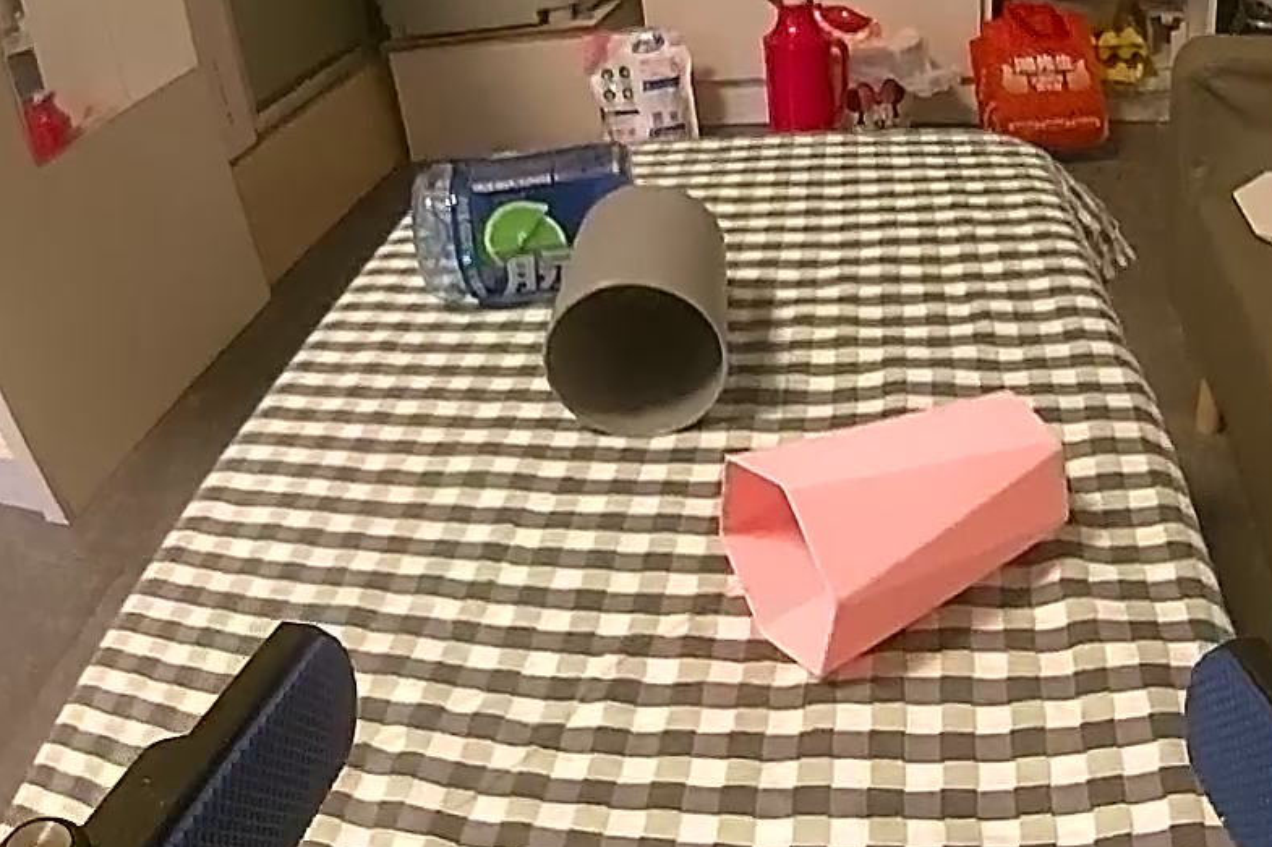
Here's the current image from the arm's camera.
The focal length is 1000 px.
Which of the image's two halves, left or right, should you print if you want the pink faceted cup seen at (890, 525) in the print?
A) left
B) right
B)

Which vertical edge of the frame is not the closest one to the pink faceted cup seen at (890, 525), left or right?
A) left
B) right
A)

